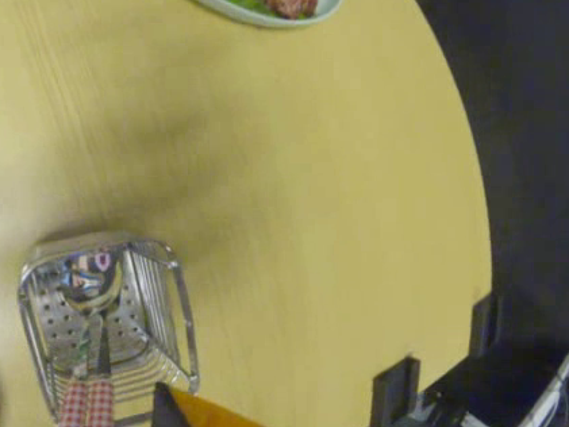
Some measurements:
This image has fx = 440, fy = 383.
How much is the distance from the surface at (226, 134) to the surface at (16, 34)? Give it in centimeters. Answer in JSON. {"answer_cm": 17.2}
How much is the distance from the surface at (146, 41) to the surface at (102, 184)? Give it in centimeters. Answer in JSON. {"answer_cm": 12.9}
How much is the distance from the surface at (219, 8) to the surface at (376, 258)? Give it in centimeters. Answer in JSON. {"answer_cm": 27.5}
Find the depth of the surface at (16, 34). Give it in centimeters. Answer in JSON. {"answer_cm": 24.1}
Where along the depth axis is the surface at (146, 41), counting from the camera? Give it in centimeters. Answer in JSON. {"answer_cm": 29.4}
Which is closer to the camera if you compare the surface at (376, 258) and the surface at (219, 8)? Answer in JSON. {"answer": "surface at (219, 8)"}
